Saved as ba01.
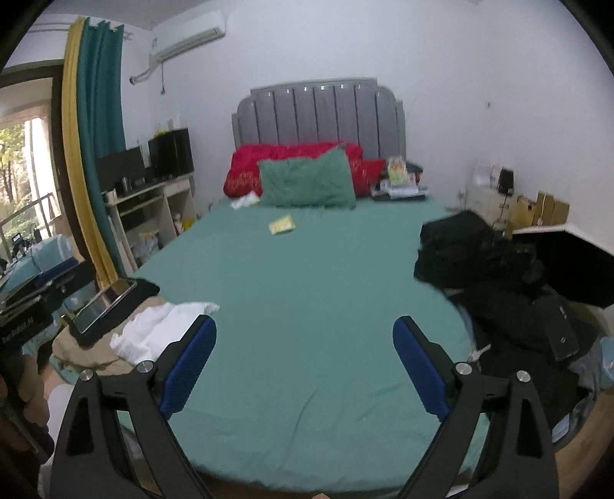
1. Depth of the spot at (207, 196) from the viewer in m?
About 2.14 m.
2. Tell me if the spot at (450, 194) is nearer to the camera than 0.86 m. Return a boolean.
False
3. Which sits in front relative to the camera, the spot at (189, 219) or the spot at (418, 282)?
The spot at (418, 282).
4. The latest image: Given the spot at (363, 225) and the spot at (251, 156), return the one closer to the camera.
The spot at (363, 225).
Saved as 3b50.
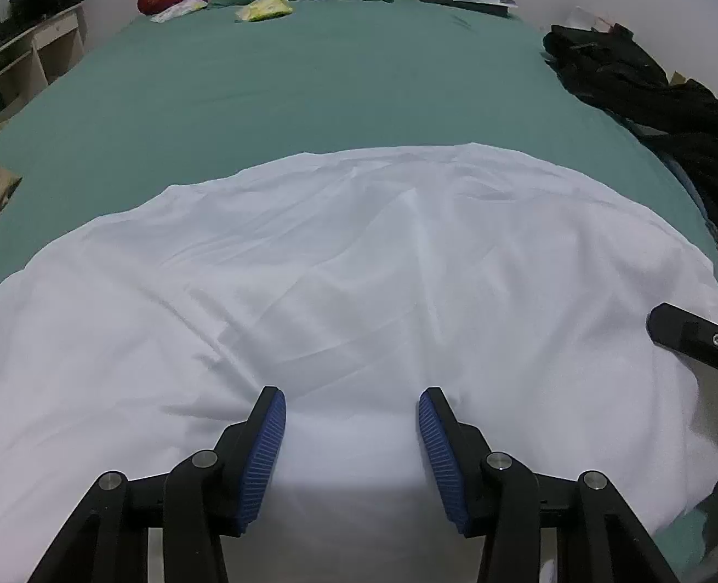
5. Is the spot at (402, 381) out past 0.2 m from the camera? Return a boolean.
False
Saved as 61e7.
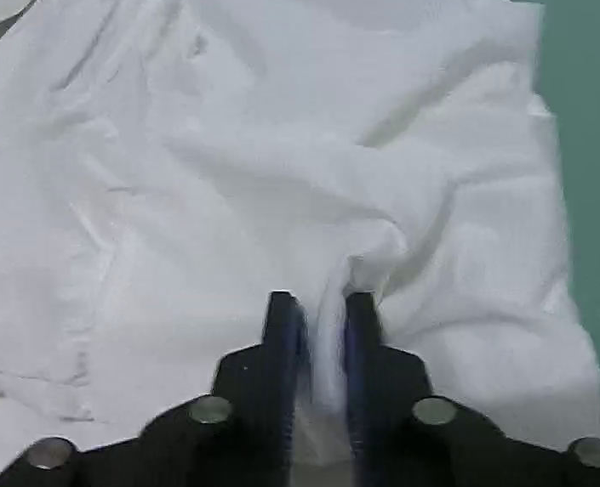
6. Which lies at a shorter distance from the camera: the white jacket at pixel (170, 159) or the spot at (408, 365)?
The spot at (408, 365).
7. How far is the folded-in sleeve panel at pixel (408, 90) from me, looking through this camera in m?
About 0.15 m.
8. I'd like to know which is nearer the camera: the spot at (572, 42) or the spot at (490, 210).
The spot at (490, 210).
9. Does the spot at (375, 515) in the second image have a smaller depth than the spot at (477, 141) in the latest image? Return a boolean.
True
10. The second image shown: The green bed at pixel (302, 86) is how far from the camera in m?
About 0.28 m.
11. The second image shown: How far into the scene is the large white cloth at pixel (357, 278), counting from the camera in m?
About 0.15 m.
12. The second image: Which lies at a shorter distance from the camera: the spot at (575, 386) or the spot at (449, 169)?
The spot at (575, 386).
